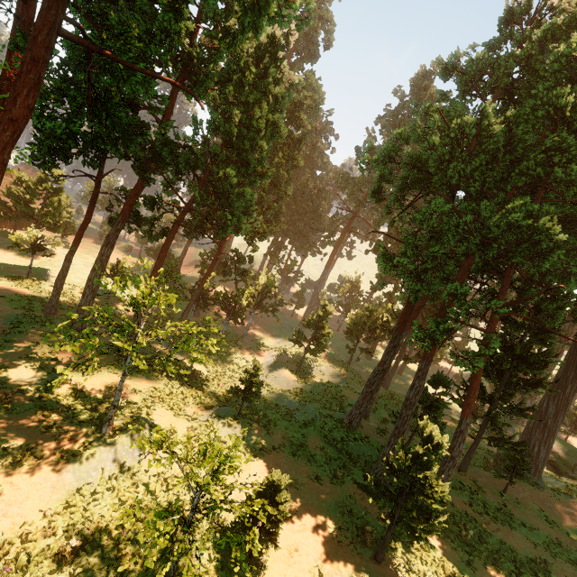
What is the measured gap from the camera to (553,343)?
18953mm

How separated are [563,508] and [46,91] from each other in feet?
123

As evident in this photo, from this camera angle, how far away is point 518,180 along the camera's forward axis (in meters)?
15.0

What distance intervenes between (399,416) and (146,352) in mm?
19390

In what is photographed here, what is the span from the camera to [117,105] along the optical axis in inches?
569

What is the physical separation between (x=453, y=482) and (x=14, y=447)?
2375cm

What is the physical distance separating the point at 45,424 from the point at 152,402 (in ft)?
16.7

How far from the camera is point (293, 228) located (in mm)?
51312

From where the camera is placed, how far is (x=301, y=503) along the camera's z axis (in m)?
13.5

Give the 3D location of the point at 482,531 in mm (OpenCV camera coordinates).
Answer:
(10459, 13080, 15531)

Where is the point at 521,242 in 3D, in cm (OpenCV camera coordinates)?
(1068, -209, 1323)

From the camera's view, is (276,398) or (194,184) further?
(276,398)

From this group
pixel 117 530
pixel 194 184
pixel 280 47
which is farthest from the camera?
pixel 194 184

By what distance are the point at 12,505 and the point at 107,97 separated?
1572 centimetres

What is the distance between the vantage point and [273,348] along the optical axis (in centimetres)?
3775

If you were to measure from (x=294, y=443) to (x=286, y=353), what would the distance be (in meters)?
18.9

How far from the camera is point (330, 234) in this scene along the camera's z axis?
171 feet

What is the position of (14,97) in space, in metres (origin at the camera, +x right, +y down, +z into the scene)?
(-9.31, -6.49, 9.81)

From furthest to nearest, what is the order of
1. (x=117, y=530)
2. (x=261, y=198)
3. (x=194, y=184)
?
(x=261, y=198) → (x=194, y=184) → (x=117, y=530)

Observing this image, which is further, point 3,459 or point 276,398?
point 276,398

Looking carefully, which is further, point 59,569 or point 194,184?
point 194,184

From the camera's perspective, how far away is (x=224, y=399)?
21.7 m

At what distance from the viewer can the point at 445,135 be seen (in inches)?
603
